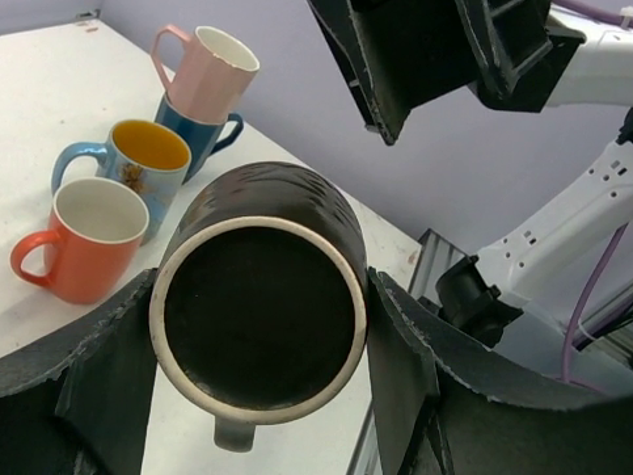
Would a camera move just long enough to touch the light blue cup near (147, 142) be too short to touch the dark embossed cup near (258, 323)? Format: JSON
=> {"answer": "no"}
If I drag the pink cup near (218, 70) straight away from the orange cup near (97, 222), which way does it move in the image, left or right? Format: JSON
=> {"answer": "right"}
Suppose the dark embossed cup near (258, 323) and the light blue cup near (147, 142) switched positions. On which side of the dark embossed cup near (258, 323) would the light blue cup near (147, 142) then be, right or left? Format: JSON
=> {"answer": "right"}
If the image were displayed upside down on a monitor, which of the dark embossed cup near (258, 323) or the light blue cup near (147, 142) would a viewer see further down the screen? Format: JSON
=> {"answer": "the light blue cup"}
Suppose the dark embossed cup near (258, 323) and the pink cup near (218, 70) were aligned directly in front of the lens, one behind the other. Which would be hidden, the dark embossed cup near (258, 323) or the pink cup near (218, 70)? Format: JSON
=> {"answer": "the pink cup"}
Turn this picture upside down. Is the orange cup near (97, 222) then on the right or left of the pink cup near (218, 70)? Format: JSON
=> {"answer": "right"}
